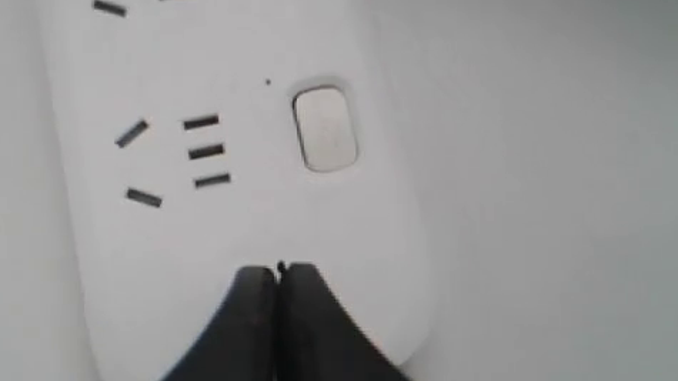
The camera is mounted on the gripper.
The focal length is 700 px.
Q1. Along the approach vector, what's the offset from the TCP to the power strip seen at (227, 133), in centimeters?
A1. 3.6 cm

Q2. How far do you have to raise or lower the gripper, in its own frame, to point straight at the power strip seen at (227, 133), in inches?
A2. up 1.0 in

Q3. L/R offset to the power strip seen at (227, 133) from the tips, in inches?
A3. left 0.4 in

